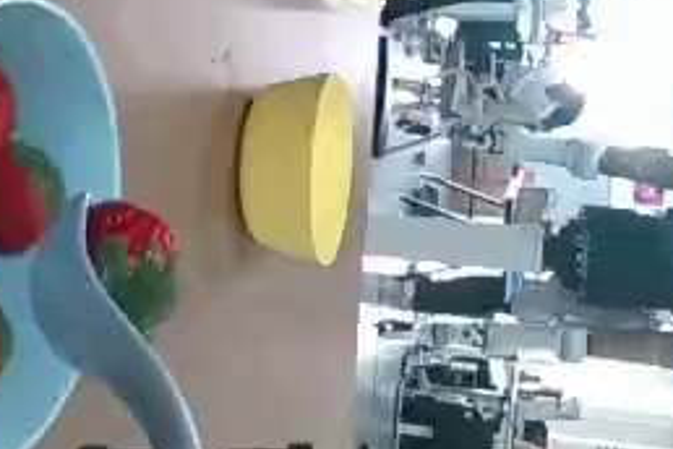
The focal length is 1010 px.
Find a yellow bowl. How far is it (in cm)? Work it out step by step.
Pixel: (296, 134)
Edge pixels: (292, 255), (299, 78)
Apparent size = sqrt((299 - 292)**2 + (255 - 78)**2) = 177 px
Physical size ~ 10.4 cm
Depth = focal length * physical size / apparent size = 1010 * 10.4 / 177 = 59.3 cm
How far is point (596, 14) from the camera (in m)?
6.340
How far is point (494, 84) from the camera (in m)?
5.845
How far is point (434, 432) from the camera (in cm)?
592.7
